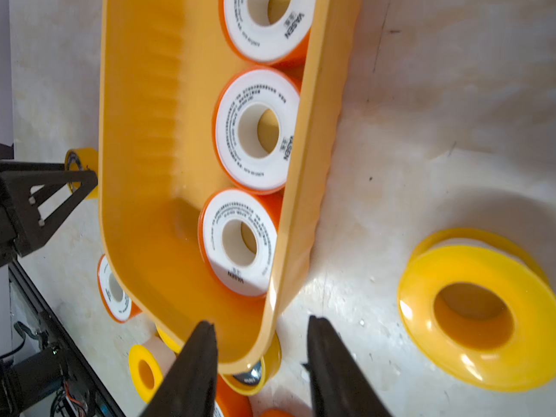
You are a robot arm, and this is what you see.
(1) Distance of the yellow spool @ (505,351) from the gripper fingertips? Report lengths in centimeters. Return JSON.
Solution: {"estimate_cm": 10.1}
